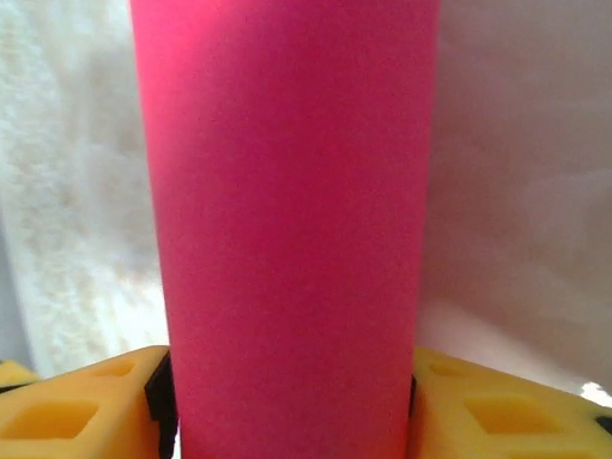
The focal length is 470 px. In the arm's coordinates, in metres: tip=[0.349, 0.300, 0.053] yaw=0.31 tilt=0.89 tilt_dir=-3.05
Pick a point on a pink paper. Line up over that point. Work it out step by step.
Pink paper: at (292, 198)
Where the gripper would land: (282, 367)
Error right in the picture ≈ 0.018 m
Error up in the picture ≈ 0.043 m
Picture right, in the arm's axes = (cos(yaw), sin(yaw)) = (cos(0.31), sin(0.31)) = (0.952, 0.305)
Picture up, in the arm's axes = (-sin(yaw), cos(yaw)) = (-0.305, 0.952)
Move = error right × picture right + error up × picture up = 0.018 × (0.952, 0.305) + 0.043 × (-0.305, 0.952) = (0.004, 0.046) m
New position = tip + move = (0.349, 0.300) + (0.004, 0.046) = (0.353, 0.346) m
Distance to move = √(0.004² + 0.046²) = 0.046 m
Lined up before the move (within 0.02 m)? 0.046 ≥ 0.02, so no
